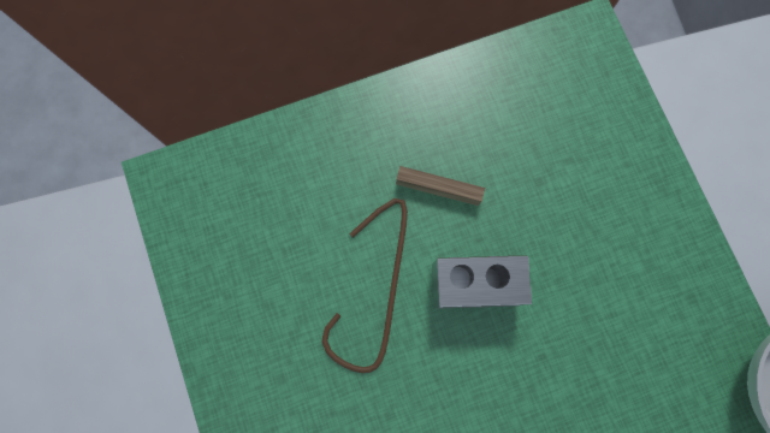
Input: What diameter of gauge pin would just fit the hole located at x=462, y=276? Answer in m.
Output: 0.017 meters
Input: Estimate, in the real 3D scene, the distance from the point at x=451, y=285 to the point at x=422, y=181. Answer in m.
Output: 0.091 meters
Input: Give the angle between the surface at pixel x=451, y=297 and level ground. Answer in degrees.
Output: 0 degrees
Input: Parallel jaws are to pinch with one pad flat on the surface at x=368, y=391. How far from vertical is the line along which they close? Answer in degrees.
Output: 0 degrees
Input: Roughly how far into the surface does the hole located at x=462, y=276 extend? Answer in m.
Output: 0.019 meters
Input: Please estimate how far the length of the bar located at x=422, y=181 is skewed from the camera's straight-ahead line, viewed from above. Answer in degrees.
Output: 76 degrees
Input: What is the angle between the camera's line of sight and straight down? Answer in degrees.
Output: 11 degrees
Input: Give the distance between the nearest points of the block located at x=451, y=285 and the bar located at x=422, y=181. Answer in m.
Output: 0.047 meters
